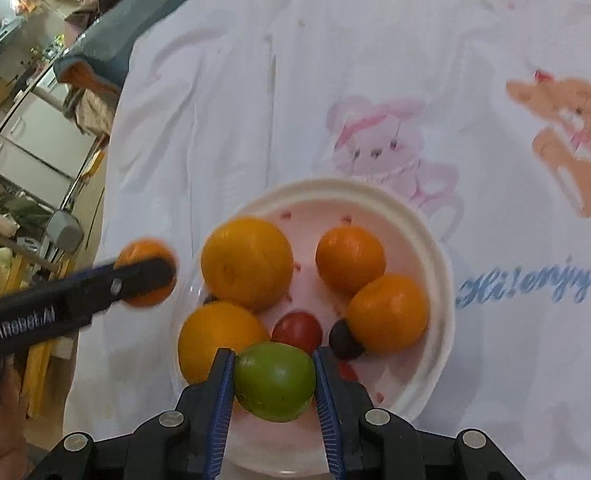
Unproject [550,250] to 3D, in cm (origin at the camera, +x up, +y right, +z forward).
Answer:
(-0.1, 14.0, 13.7)

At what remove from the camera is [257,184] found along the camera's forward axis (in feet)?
0.91

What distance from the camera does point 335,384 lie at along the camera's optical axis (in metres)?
0.09

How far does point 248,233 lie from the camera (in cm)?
20.3

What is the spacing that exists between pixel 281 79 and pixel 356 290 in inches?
8.88

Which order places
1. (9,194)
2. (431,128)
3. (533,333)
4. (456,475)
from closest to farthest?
(456,475)
(533,333)
(431,128)
(9,194)

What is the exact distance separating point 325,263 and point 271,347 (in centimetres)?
8.6

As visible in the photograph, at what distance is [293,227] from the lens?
0.803 ft

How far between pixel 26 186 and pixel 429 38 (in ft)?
8.23

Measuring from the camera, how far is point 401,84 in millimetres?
258

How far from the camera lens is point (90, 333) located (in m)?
0.27

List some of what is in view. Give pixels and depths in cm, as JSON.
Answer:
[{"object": "dark grape", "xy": [342, 340], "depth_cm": 17.6}, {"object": "red cherry tomato", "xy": [297, 329], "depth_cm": 18.6}, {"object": "mandarin", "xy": [141, 249], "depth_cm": 16.6}, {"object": "plate", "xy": [437, 261], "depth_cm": 16.5}, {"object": "green fruit", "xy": [274, 380], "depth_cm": 10.1}]

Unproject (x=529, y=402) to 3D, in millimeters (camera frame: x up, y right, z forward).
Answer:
(-74, 116, 112)

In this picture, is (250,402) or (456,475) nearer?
(456,475)

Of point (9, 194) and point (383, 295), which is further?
point (9, 194)

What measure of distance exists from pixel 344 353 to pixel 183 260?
167 millimetres

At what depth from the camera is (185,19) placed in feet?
1.47

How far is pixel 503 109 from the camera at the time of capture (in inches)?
7.63
